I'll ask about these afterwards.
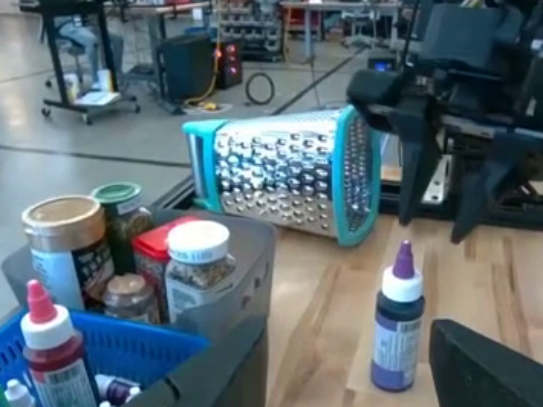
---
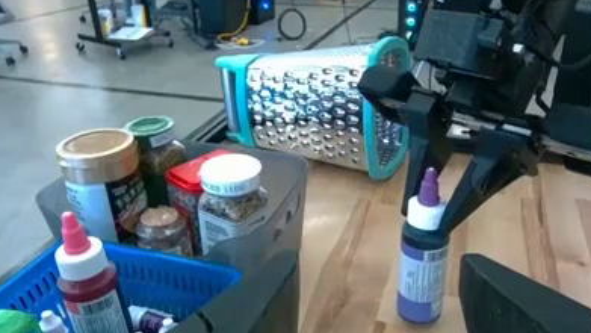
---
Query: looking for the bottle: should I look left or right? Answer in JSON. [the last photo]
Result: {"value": "left"}
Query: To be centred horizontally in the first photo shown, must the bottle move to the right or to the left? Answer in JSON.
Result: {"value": "left"}
